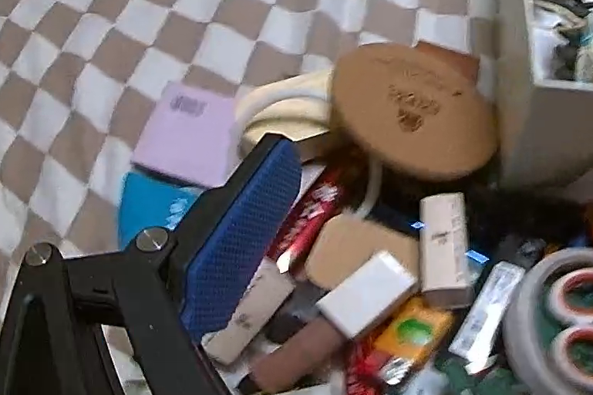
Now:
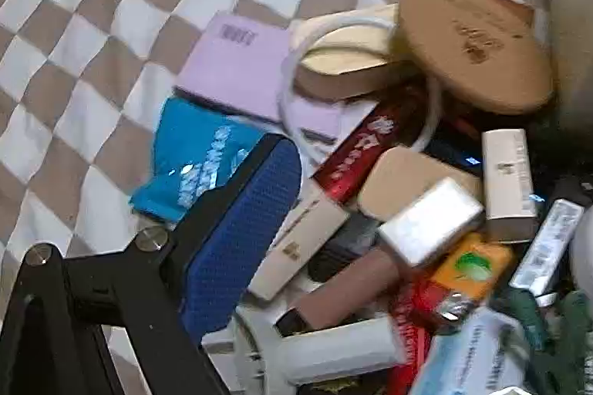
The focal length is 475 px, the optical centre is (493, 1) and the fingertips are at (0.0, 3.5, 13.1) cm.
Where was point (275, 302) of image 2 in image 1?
[236, 364]
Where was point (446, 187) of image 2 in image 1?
[383, 261]
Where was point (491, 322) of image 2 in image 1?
[432, 384]
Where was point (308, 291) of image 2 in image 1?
[266, 352]
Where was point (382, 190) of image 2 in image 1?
[326, 260]
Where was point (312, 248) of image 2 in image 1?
[264, 317]
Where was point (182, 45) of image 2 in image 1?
[137, 118]
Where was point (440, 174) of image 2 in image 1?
[379, 245]
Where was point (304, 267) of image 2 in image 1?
[260, 332]
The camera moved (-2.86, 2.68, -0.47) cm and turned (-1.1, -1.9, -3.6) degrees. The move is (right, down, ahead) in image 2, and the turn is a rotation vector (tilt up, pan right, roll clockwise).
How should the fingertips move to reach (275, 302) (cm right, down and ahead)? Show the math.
Match in image 1: (236, 364)
Lens distortion: too large to triangulate
Depth ≈ 15.6 cm
Right of the camera ≈ -9.2 cm
Down from the camera ≈ 12.7 cm
From the fingertips = (right, down, depth) − fingertips = (-9.2, 12.7, 15.6) − (0.0, 3.5, 13.1) = (-9.2, 9.2, 2.5) cm
Between the fingers? no
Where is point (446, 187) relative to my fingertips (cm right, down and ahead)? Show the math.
Match in image 1: (383, 261)
Lens distortion: too large to triangulate
Depth ≈ 18.1 cm
Right of the camera ≈ -1.9 cm
Down from the camera ≈ 7.5 cm
From the fingertips = (right, down, depth) − fingertips = (-1.9, 7.5, 18.1) − (0.0, 3.5, 13.1) = (-1.9, 4.0, 5.0) cm
Between the fingers? no
